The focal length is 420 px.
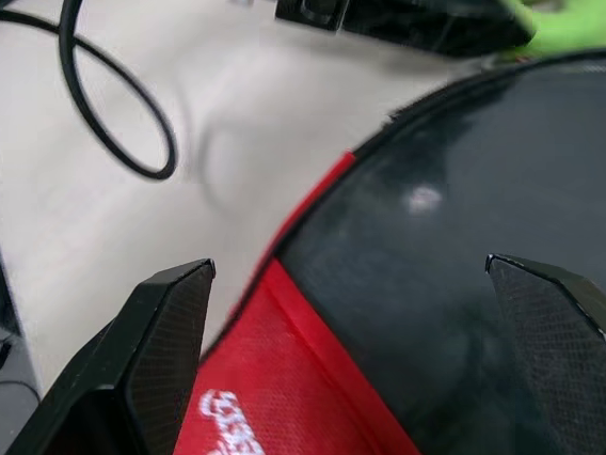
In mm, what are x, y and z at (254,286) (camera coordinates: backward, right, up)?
(-163, -19, -23)

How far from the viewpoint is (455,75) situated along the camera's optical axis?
0.192 m

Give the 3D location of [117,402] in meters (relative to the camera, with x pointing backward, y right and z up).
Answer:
(-0.060, -0.027, -0.025)

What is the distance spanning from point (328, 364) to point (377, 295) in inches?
1.21

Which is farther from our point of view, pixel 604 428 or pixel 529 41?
pixel 529 41

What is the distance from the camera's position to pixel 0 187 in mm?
267

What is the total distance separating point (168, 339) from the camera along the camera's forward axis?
0.075 meters

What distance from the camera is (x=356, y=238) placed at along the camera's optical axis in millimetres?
164

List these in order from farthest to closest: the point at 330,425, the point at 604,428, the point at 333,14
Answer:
the point at 333,14
the point at 330,425
the point at 604,428

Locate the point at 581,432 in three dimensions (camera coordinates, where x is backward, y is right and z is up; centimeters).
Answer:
(-6.8, 4.6, -3.4)

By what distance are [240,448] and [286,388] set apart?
2.4 centimetres

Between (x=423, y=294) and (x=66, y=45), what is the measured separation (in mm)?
163

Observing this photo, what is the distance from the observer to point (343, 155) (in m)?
0.183

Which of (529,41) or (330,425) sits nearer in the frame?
(330,425)

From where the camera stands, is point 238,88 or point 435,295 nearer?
point 435,295

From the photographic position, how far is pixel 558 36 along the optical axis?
193mm

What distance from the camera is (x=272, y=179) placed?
198mm

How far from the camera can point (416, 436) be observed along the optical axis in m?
0.125

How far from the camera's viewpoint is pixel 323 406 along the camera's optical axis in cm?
13.2

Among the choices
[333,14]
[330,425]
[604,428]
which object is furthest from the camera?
[333,14]

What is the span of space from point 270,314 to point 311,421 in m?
0.039

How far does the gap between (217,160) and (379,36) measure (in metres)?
0.098
